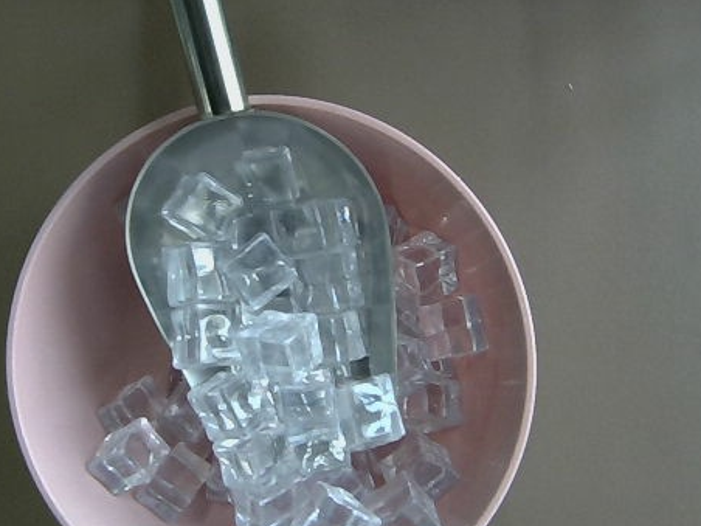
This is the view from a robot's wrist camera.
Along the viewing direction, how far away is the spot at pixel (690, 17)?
The spot at pixel (690, 17) sits 0.364 m from the camera.
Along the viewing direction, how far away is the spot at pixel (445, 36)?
The spot at pixel (445, 36) sits 0.367 m from the camera.
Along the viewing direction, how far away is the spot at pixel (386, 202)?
The spot at pixel (386, 202) sits 0.323 m from the camera.
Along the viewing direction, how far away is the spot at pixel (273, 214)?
The spot at pixel (273, 214) sits 0.275 m from the camera.
